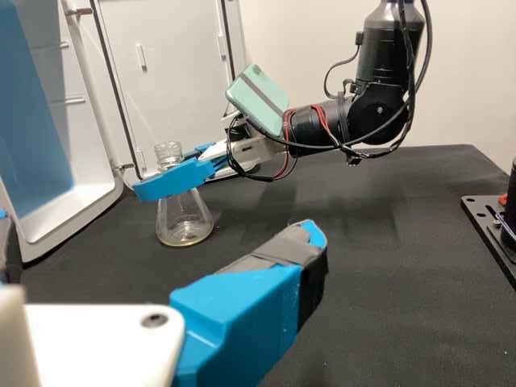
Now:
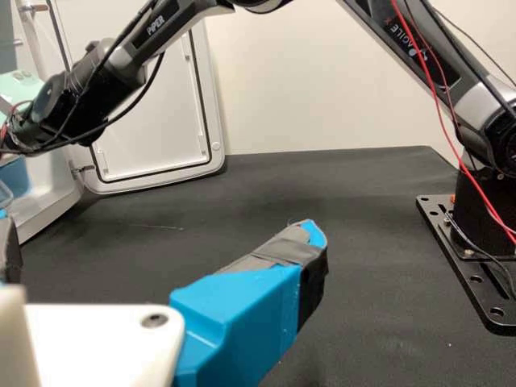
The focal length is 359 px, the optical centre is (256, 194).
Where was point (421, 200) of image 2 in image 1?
[466, 201]
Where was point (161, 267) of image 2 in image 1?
[201, 264]
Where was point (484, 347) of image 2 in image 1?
out of view
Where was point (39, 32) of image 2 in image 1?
[84, 36]
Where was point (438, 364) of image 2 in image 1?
[493, 371]
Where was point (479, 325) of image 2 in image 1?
out of view
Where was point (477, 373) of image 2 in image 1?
out of view
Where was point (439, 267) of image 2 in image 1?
[490, 271]
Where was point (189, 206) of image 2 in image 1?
[224, 205]
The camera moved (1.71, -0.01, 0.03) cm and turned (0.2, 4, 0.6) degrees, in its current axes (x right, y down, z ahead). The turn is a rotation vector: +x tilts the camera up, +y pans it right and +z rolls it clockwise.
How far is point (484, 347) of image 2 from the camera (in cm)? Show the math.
In image 1: out of view, so can't triangulate
Estimated depth ~ 28.6 cm
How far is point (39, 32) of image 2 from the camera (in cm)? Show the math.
In image 1: (84, 36)
Lens distortion: too large to triangulate
Estimated depth ~ 58.9 cm
